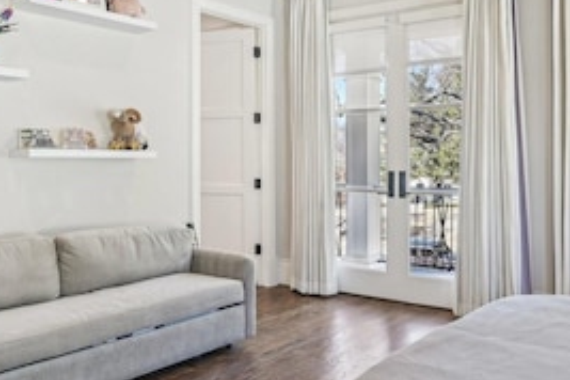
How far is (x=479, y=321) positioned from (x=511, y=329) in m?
0.13

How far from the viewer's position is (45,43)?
12.5 ft

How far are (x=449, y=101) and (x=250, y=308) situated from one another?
2210 millimetres

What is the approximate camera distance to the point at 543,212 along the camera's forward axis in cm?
400

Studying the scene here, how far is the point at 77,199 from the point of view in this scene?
13.2 feet

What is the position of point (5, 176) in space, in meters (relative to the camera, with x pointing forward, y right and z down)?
(3.68, -1.62, -0.10)

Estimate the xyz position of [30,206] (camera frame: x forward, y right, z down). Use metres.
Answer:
(3.81, -1.53, 0.08)

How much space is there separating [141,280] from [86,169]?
83cm

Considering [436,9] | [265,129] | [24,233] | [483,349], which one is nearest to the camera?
[483,349]

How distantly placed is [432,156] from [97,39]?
8.69ft

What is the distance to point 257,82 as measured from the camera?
5.40m

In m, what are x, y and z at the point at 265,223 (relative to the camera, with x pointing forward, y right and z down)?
(5.46, -0.14, 0.29)

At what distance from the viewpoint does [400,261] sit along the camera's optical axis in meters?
4.90

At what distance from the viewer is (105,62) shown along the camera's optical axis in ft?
13.5

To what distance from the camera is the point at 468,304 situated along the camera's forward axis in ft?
14.0

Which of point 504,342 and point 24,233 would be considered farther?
point 24,233

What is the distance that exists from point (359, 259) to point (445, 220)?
85 centimetres

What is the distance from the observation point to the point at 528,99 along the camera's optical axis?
4.03 meters

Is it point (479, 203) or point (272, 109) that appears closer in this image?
point (479, 203)

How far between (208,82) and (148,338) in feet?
9.96

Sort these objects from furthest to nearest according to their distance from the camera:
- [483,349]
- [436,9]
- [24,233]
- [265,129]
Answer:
[265,129] → [436,9] → [24,233] → [483,349]

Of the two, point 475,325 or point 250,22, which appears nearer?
point 475,325

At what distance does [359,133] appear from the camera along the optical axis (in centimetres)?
514
